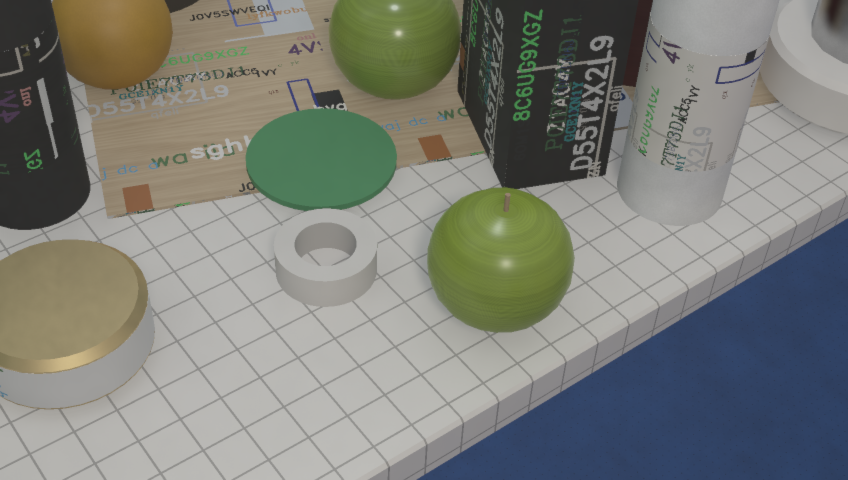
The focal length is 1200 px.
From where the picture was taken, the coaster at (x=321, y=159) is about 685 millimetres away.
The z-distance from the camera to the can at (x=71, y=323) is 552 millimetres.
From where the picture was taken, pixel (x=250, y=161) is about 681 millimetres away.
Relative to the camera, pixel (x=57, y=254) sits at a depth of 583 millimetres.
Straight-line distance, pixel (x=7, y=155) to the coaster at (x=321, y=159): 171 millimetres.
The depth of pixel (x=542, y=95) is 633 millimetres.
